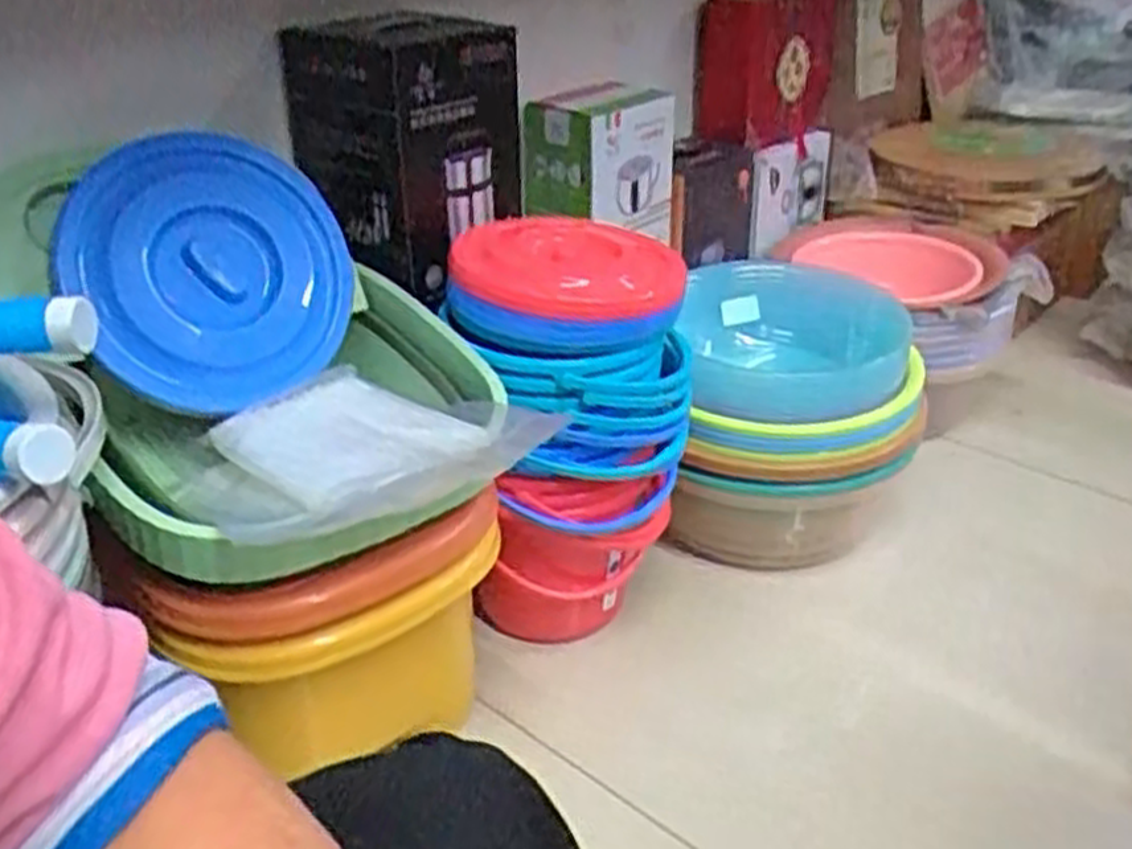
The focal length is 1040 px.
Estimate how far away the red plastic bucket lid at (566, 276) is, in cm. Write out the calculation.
Opposite edges: (447, 258), (686, 280)
Actual span ≈ 23.4 cm
Span in the image = √((686 − 447)² + (280 − 258)²) = 240 px
Depth = focal length × actual span / span in the image = 1040 × 23.4 / 240 = 101.4 cm
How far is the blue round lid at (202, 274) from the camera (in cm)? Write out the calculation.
Opposite edges: (49, 274), (354, 274)
Actual span ≈ 27.1 cm
Span in the image = 354 − 49 = 305 px
Depth = focal length × actual span / span in the image = 1040 × 27.1 / 305 = 92.4 cm
